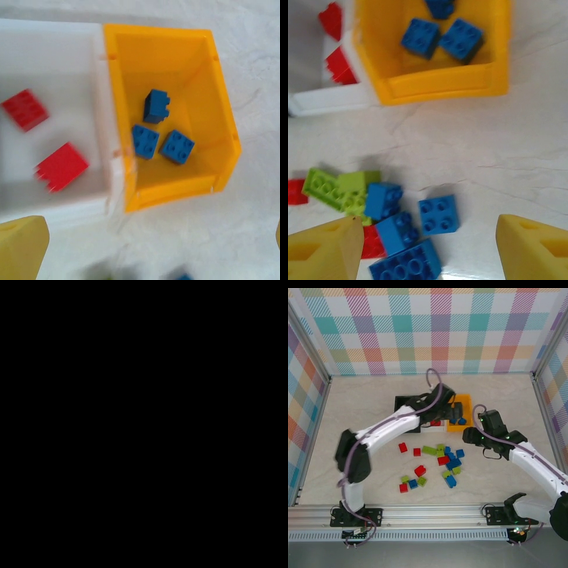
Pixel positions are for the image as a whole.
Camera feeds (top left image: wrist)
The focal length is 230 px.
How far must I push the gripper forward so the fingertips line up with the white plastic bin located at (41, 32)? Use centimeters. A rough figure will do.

About 15 cm

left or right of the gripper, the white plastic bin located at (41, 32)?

Left

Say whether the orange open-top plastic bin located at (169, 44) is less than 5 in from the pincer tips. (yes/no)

No

